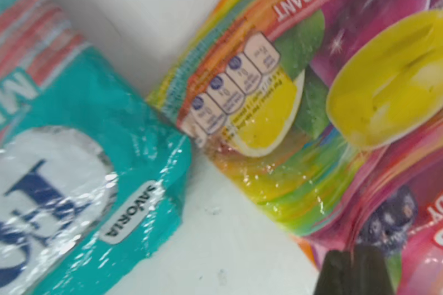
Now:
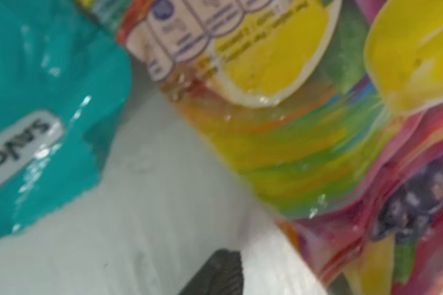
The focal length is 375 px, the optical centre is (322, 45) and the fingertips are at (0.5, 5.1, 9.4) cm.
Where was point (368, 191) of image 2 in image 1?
[345, 212]
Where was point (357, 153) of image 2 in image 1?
[330, 182]
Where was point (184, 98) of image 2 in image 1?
[217, 158]
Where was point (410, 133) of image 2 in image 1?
[375, 163]
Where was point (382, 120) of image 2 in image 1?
[348, 155]
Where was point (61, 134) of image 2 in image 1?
[162, 192]
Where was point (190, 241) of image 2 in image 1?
[252, 259]
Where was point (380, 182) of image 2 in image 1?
[356, 204]
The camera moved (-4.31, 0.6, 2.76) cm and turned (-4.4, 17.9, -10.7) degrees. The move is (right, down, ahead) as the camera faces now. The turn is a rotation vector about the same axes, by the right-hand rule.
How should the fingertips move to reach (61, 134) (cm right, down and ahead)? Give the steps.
Same point in image 1: (162, 192)
Lens distortion: small
Corrected for the turn = (162, 192) rotated by (4.4, -17.9, 10.7) degrees = (-26, 138)
Disparity in x = -26 - 61 = -87 px
Pixels from centre = -26 - 322 = -348 px
Depth = (focal length * move right - pixels from centre * move ahead) / disparity = (375 * (-4.31) - (-348) * 2.76) / (-87) = (-1616.25 - (-960.48)) / (-87) = -655.77 / (-87) = 7.5 cm
Right of the camera = (x - centre x) * depth / focal length = (61 - 322) * 7.5 / 375 = -5.2 cm
Down from the camera = (y - centre y) * depth / focal length = (134 - 45) * 7.5 / 375 = 1.8 cm
Offset = (right, down, depth) - fingertips = (-5.2, 1.8, 7.5) - (0.5, 5.1, 9.4) = (-5.7, -3.3, -1.9) cm
Between the fingers? no
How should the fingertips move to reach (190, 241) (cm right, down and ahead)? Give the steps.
Same point in image 1: (252, 259)
Lens distortion: small
Corrected for the turn = (252, 259) rotated by (4.4, -17.9, 10.7) degrees = (83, 218)
Disparity in x = 83 - 190 = -107 px
Pixels from centre = 83 - 322 = -239 px
Depth = (focal length * move right - pixels from centre * move ahead) / disparity = (375 * (-4.31) - (-239) * 2.76) / (-107) = (-1616.25 - (-659.64)) / (-107) = -956.61 / (-107) = 8.9 cm
Right of the camera: about -3.2 cm
Down from the camera: about 4.4 cm
Offset = (right, down, depth) - fingertips = (-3.2, 4.4, 8.9) - (0.5, 5.1, 9.4) = (-3.7, -0.7, -0.5) cm
Between the fingers? maybe
